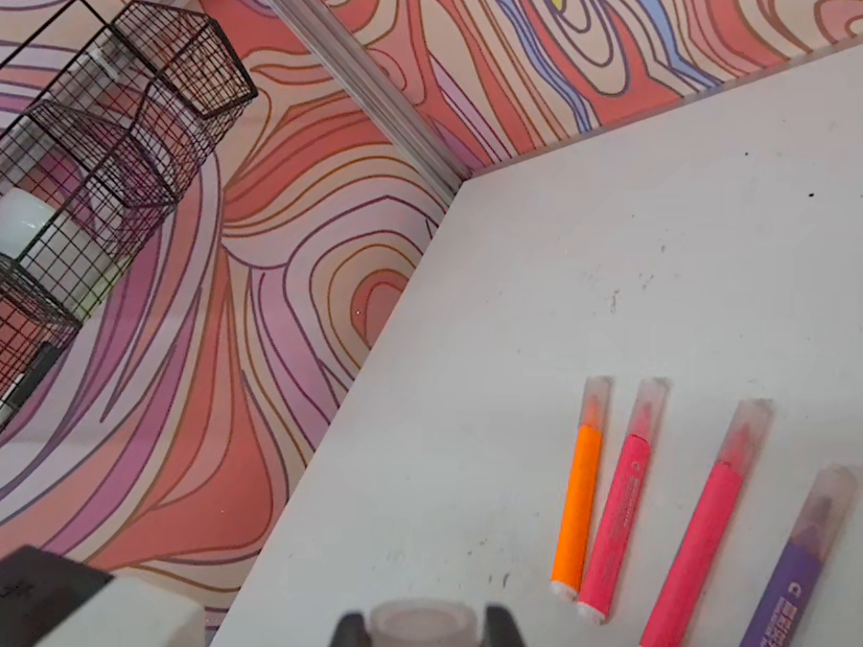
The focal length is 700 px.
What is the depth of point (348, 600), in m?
0.522
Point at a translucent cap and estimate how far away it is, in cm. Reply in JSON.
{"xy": [827, 504], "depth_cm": 32.3}
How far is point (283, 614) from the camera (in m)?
0.569
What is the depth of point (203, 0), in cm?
76.1
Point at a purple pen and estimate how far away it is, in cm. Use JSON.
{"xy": [765, 644], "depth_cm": 30.1}
